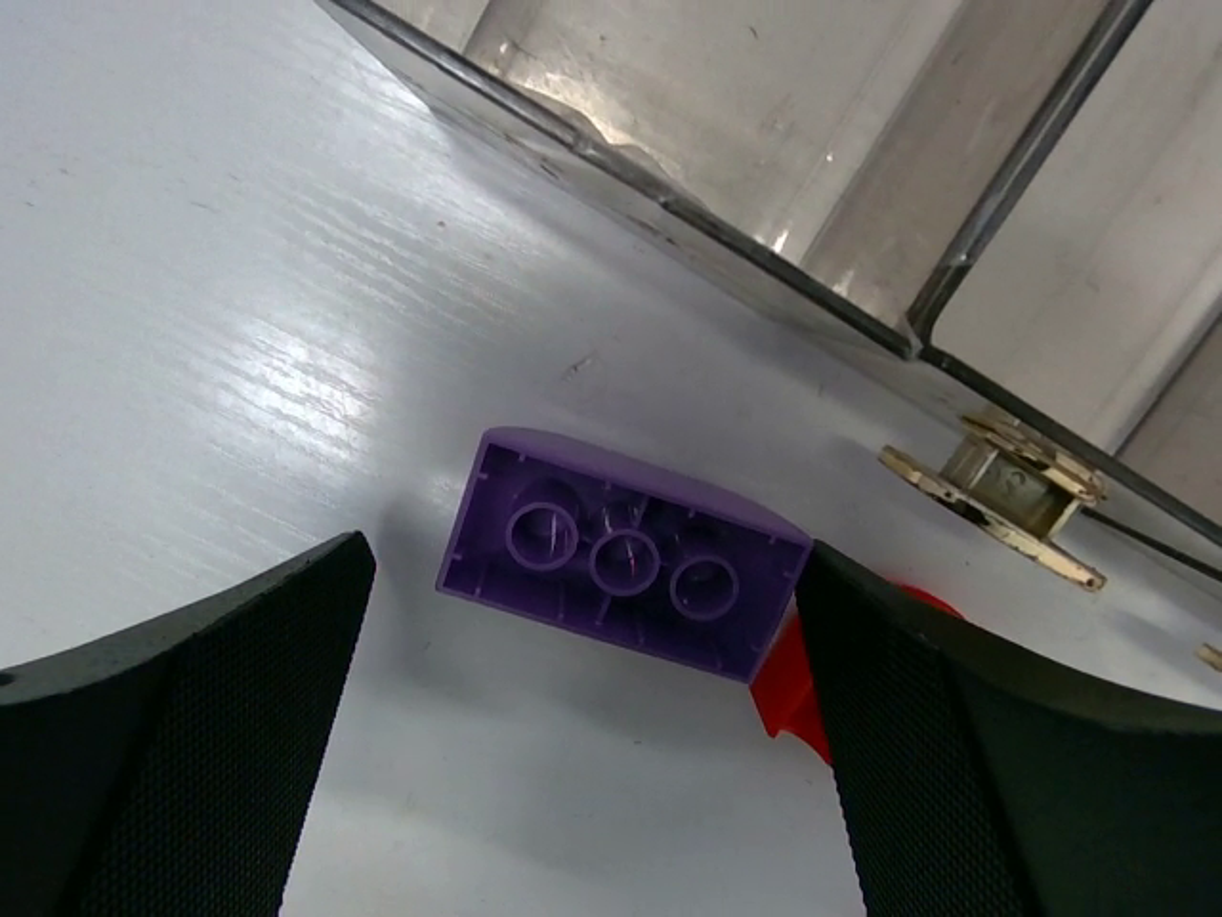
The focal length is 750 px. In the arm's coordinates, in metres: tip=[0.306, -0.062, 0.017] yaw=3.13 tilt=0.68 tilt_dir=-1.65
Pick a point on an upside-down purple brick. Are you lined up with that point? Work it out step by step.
Upside-down purple brick: pixel (621, 575)
Going straight down, the gripper lands at: (578, 552)
Gap right in the image ≈ 0.008 m
Gap up in the image ≈ -0.002 m
Image right, in the arm's axes = (cos(yaw), sin(yaw)) = (cos(3.13), sin(3.13)) = (-1.000, 0.012)
Image up, in the arm's axes = (-sin(yaw), cos(yaw)) = (-0.012, -1.000)
Move = gap right · image right + gap up · image up = 0.008 · (-1.000, 0.012) + (-0.002) · (-0.012, -1.000) = (-0.008, 0.002) m
Goal = tip + move = (0.306, -0.062) + (-0.008, 0.002) = (0.298, -0.060) m
Distance to move = √((-0.008)² + 0.002²) = 0.008 m
Lined up (within 0.02 m)? 0.008 < 0.02, so yes
